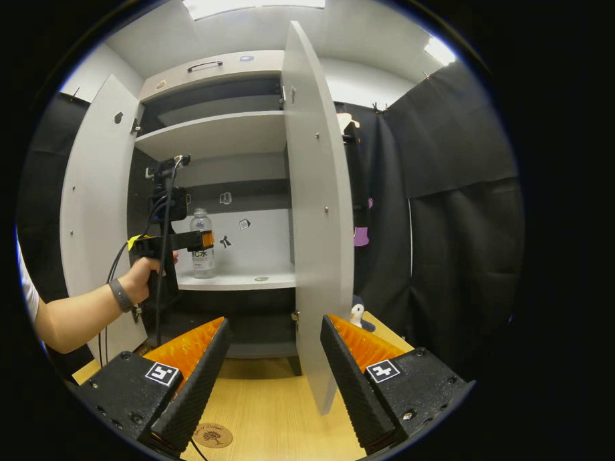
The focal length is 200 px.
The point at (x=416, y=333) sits 94.6 centimeters from the camera.
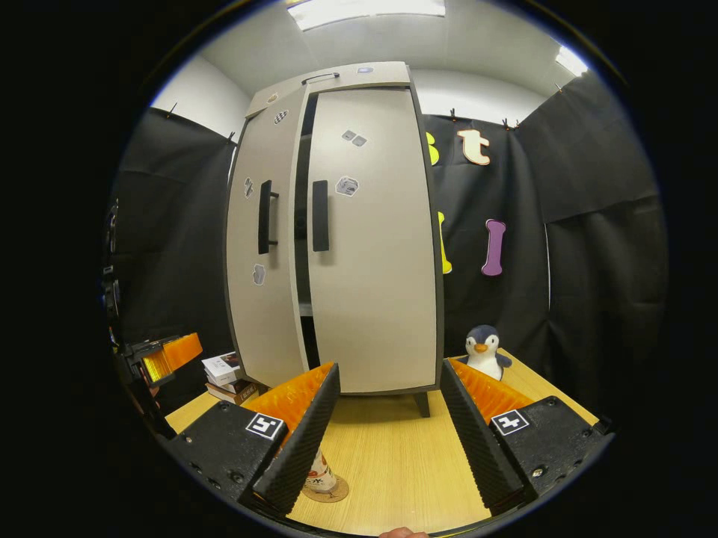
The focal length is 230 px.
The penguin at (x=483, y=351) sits 43.3 centimeters from the camera.
